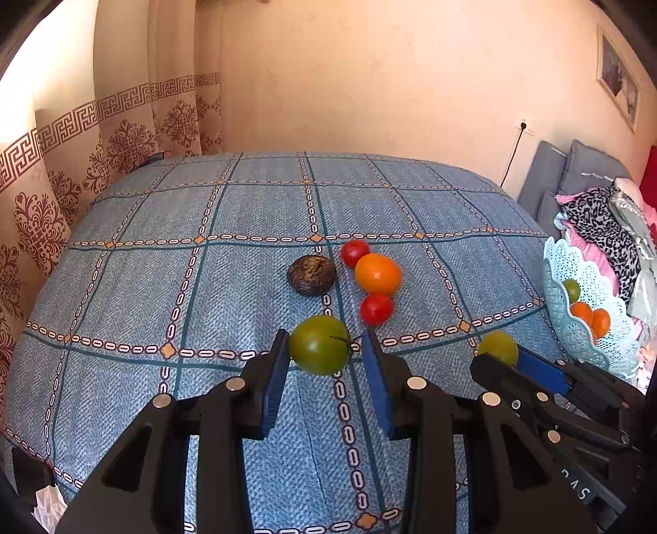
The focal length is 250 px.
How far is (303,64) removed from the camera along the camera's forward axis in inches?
29.48

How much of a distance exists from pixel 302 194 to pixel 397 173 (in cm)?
20.6

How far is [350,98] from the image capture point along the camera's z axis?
0.870 meters

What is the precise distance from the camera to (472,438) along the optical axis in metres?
0.058

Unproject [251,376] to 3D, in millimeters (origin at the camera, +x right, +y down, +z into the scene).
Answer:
(-27, 39, 85)

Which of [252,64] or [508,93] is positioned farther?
[508,93]

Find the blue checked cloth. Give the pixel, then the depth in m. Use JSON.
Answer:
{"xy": [246, 213], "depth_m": 0.281}

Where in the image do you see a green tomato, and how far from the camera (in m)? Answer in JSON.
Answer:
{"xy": [319, 344], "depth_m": 0.107}

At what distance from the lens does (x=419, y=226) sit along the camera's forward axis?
303mm

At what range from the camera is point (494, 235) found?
11.94 inches

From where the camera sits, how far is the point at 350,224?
28.8 cm

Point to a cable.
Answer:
(522, 124)

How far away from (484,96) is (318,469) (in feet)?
4.660

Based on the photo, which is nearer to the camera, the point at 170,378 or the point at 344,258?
the point at 170,378

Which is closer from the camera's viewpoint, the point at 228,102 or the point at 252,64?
the point at 252,64

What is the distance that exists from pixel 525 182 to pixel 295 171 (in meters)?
1.532

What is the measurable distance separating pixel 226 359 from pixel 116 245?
208 mm

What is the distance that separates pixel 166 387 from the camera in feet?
0.455

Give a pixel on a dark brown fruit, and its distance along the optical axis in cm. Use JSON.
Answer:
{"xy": [311, 275], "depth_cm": 20.5}

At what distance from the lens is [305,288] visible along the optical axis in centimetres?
20.5

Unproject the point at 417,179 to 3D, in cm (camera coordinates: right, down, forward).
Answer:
(16.6, -16.7, 41.6)
